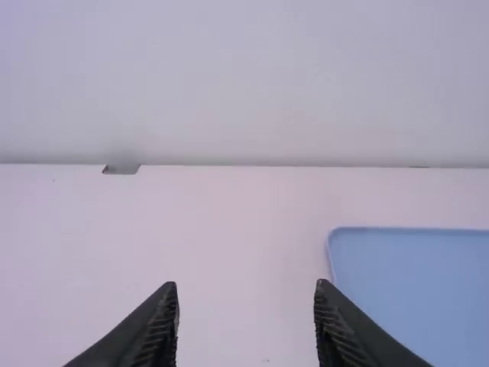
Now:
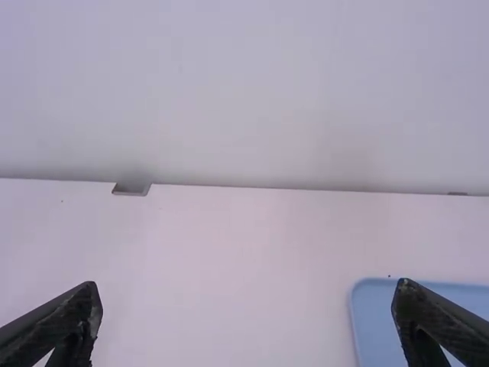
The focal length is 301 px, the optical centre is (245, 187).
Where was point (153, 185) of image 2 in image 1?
[142, 166]
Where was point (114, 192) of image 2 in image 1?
[104, 172]
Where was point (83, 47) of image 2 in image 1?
[80, 31]
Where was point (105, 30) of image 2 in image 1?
[101, 15]
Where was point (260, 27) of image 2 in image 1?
[238, 12]
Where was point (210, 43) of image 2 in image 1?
[195, 26]
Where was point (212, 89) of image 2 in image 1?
[196, 70]
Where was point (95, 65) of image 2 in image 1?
[90, 48]
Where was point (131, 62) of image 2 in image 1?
[123, 45]
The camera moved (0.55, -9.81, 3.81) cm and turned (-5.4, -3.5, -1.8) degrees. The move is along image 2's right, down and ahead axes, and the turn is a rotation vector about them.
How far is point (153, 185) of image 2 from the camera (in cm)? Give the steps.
In image 1: (142, 166)
Lens distortion: small
Corrected for the turn = (142, 166) rotated by (5.4, 3.5, 1.8) degrees = (162, 135)
Disparity in y = 135 - 185 = -50 px
Pixels from centre = 135 - 187 = -52 px
Depth = (focal length * move down - pixels from centre * move ahead) / disparity = (301 * (-9.81) - (-52) * 3.81) / (-50) = (-2952.81 - (-198.12)) / (-50) = -2754.69 / (-50) = 55.1 cm
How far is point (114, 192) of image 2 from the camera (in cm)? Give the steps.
In image 1: (104, 172)
Lens distortion: small
Corrected for the turn = (104, 172) rotated by (5.4, 3.5, 1.8) degrees = (126, 140)
Disparity in y = 140 - 192 = -52 px
Pixels from centre = 140 - 187 = -47 px
Depth = (focal length * move down - pixels from centre * move ahead) / disparity = (301 * (-9.81) - (-47) * 3.81) / (-52) = (-2952.81 - (-179.07)) / (-52) = -2773.74 / (-52) = 53.3 cm
